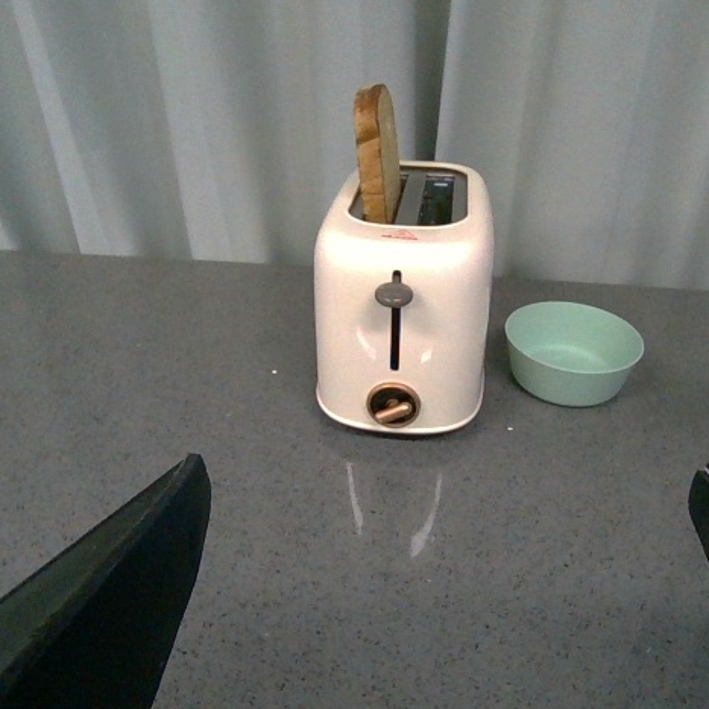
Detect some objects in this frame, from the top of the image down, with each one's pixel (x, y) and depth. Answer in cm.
1. bread slice: [375, 132], 42.8 cm
2. white toaster: [403, 305], 37.9 cm
3. light green bowl: [574, 354], 58.5 cm

